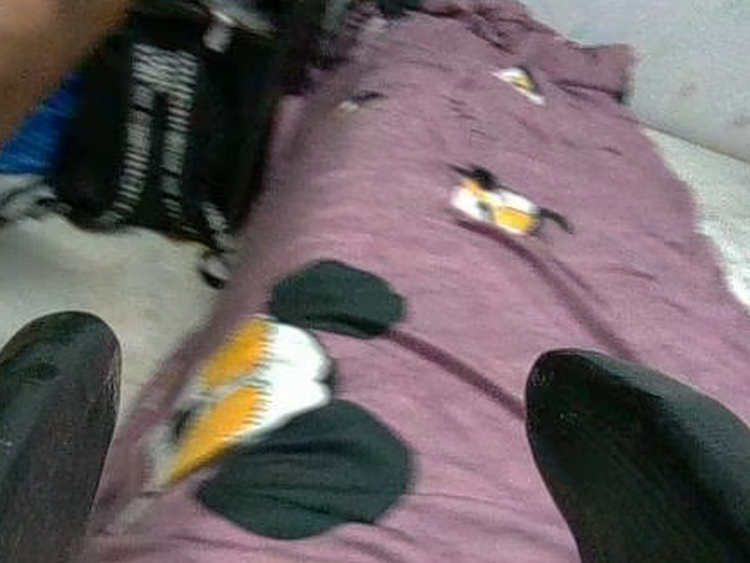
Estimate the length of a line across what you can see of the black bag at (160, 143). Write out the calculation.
Physical size ≈ 36.1 cm
Opposite edges: (138, 225), (200, 5)
Apparent size = sqrt((200 - 138)^2 + (225 - 5)^2) = 229 px
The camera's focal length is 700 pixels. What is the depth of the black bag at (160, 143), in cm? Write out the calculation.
Distance = focal length * physical size / apparent size = 700 * 36.1 / 229 = 110.3 cm
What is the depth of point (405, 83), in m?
0.89
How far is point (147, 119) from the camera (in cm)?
107.9
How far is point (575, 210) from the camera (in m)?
0.70
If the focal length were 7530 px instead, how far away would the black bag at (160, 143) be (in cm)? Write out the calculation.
Distance = focal length * physical size / apparent size = 7530 * 36.1 / 229 = 1187.0 cm
